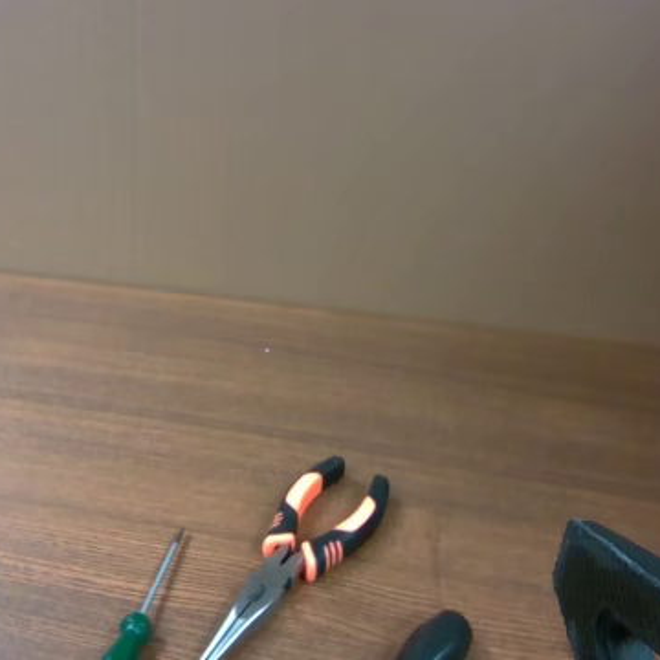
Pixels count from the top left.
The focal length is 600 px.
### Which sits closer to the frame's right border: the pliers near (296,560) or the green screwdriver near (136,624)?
The pliers

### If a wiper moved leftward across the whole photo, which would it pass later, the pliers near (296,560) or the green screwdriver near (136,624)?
The green screwdriver

